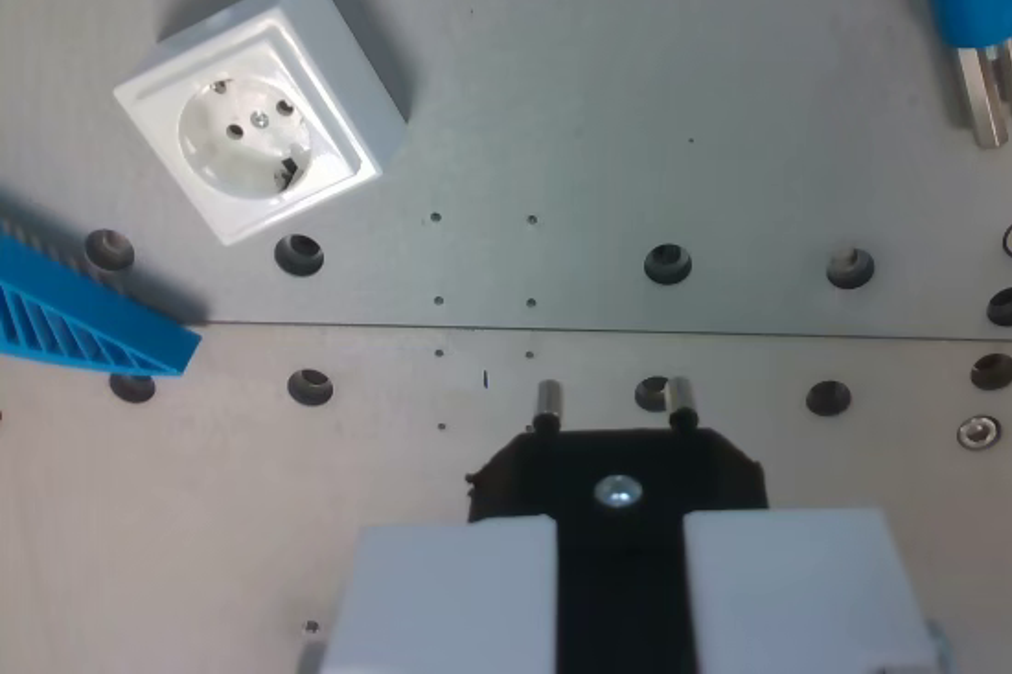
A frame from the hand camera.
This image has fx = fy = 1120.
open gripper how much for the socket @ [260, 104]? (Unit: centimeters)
7 centimeters

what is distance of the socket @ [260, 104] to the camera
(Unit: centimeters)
36 centimeters

